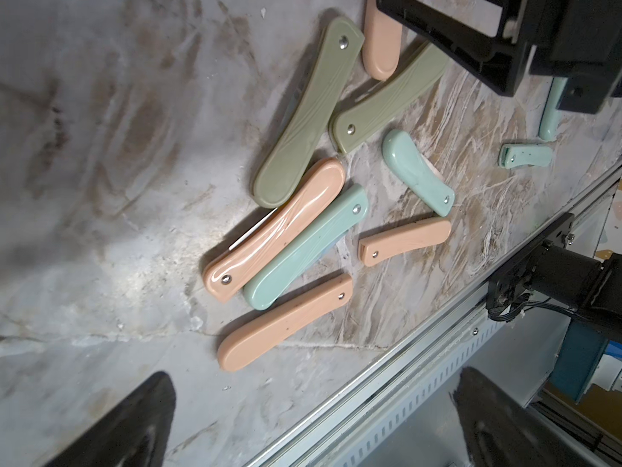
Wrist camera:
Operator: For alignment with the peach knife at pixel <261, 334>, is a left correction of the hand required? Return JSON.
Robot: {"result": true}
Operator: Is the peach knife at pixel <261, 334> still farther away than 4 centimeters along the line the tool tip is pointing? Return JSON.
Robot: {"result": true}
